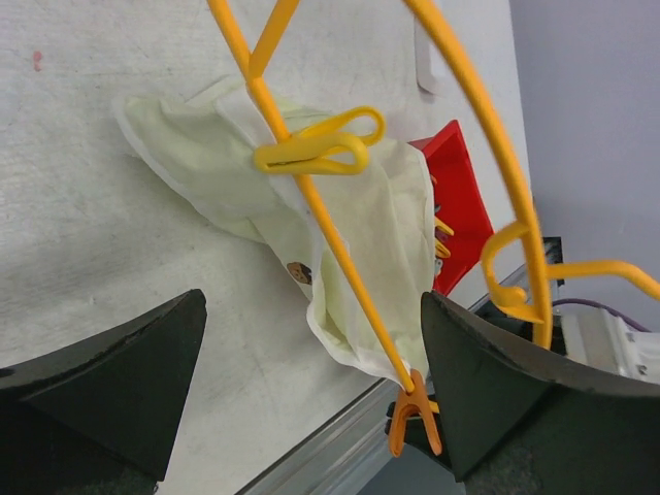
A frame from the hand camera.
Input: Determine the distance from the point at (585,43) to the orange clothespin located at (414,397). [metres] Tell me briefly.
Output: My estimate is 0.644 m.
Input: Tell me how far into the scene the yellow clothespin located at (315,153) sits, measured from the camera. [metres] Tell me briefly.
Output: 0.149 m from the camera.
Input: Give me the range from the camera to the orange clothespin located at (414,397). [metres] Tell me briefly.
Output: 0.269 m, roughly.
